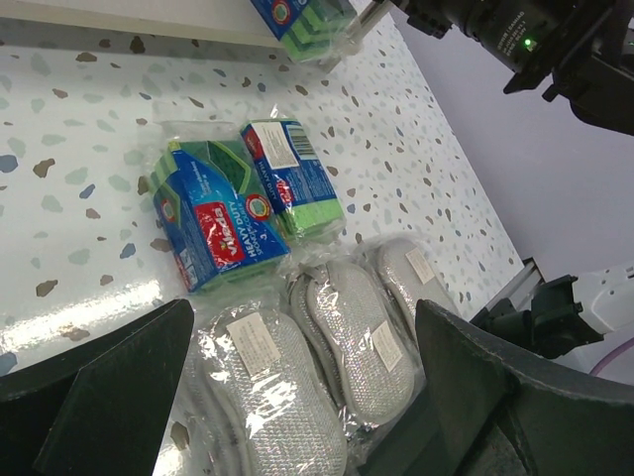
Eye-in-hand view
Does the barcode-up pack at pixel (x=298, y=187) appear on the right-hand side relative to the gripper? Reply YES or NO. NO
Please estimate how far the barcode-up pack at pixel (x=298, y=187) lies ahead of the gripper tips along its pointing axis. 202 millimetres
